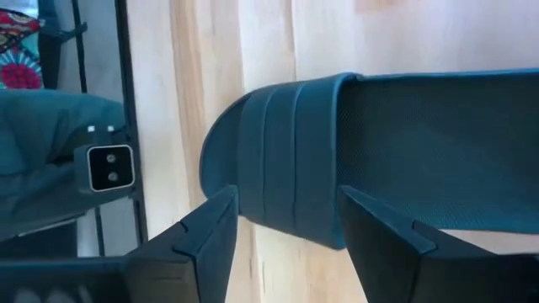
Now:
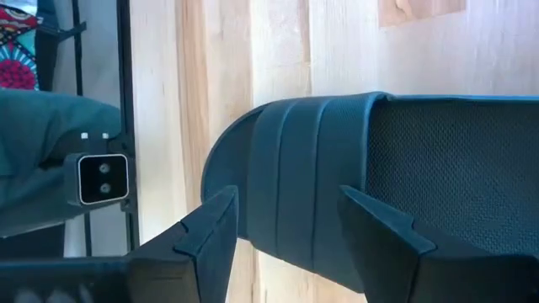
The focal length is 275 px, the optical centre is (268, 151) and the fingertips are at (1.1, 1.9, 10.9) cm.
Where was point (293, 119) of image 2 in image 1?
[274, 105]
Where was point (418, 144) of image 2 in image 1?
[387, 115]
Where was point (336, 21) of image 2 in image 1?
[316, 11]
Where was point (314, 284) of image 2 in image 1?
[305, 252]
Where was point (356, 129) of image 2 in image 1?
[327, 109]
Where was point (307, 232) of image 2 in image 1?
[289, 203]
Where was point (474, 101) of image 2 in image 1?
[436, 77]
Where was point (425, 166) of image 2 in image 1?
[392, 138]
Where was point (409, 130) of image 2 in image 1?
[379, 103]
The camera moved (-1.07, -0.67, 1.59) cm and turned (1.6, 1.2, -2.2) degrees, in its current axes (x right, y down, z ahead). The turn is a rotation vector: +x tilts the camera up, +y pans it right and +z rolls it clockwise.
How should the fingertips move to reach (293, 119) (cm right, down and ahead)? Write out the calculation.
Same point in image 1: (274, 105)
Lens distortion: small
Without the rotation = (274, 105) rotated by (-1.6, -1.2, 2.2) degrees = (270, 113)
Parallax in x = 270 - 293 = -23 px
Pixels from centre = 270 - 268 = 2 px
Depth = (focal length · move right - pixels from centre · move ahead) / parallax = (275 · (-1.07) - 2 · 1.59) / (-23) = (-294.25 - 3.18) / (-23) = -297.43 / (-23) = 12.9 cm
Right of the camera = (x - centre x) · depth / focal length = (293 - 268) · 12.9 / 275 = 1.2 cm
Down from the camera = (y - centre y) · depth / focal length = (119 - 151) · 12.9 / 275 = -1.5 cm
Offset = (right, down, depth) - fingertips = (1.2, -1.5, 12.9) - (1.1, 1.9, 10.9) = (0.1, -3.4, 2.0) cm
Between the fingers? no
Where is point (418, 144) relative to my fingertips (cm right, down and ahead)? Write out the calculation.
Same point in image 1: (387, 115)
Lens distortion: small
Without the rotation = (387, 115) rotated by (-1.6, -1.2, 2.2) degrees = (381, 127)
Parallax in x = 381 - 418 = -37 px
Pixels from centre = 381 - 268 = 113 px
Depth = (focal length · move right - pixels from centre · move ahead) / parallax = (275 · (-1.07) - 113 · 1.59) / (-37) = (-294.25 - 179.67) / (-37) = -473.92 / (-37) = 12.8 cm
Right of the camera = (x - centre x) · depth / focal length = (418 - 268) · 12.8 / 275 = 7.0 cm
Down from the camera = (y - centre y) · depth / focal length = (144 - 151) · 12.8 / 275 = -0.3 cm
Offset = (right, down, depth) - fingertips = (7.0, -0.3, 12.8) - (1.1, 1.9, 10.9) = (5.9, -2.2, 1.9) cm
Between the fingers? no
